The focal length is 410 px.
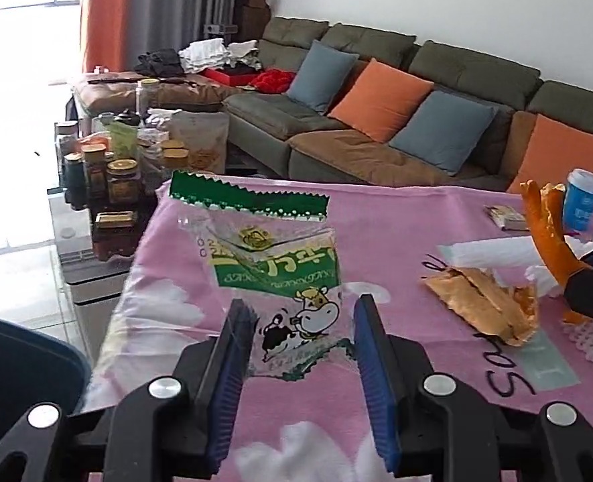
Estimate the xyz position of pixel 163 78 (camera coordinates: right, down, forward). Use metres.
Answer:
(-0.893, -1.068, 2.499)

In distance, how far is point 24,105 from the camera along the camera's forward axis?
10.573 ft

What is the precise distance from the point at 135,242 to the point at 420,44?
78.42 inches

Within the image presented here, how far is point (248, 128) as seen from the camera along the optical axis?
2.13m

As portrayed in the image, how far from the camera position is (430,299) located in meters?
0.33

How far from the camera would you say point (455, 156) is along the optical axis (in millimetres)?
1597

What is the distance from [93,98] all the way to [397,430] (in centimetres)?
236.6

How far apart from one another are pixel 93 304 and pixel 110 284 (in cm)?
6.2

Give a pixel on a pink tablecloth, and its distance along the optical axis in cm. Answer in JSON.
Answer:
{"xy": [175, 281], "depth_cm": 30.3}

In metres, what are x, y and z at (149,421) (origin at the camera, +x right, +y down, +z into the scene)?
(-0.027, 0.034, 0.069)

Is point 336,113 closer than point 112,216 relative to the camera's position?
No

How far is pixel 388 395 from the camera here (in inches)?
3.07

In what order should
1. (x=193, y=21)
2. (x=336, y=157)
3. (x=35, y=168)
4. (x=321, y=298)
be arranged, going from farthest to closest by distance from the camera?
(x=193, y=21)
(x=35, y=168)
(x=336, y=157)
(x=321, y=298)

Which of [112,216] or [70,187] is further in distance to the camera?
[70,187]

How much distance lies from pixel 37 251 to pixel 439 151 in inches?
69.30

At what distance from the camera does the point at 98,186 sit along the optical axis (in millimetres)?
1043

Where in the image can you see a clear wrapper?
(275,281)

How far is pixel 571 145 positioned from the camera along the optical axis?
1.25 m

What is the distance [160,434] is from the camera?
69 mm
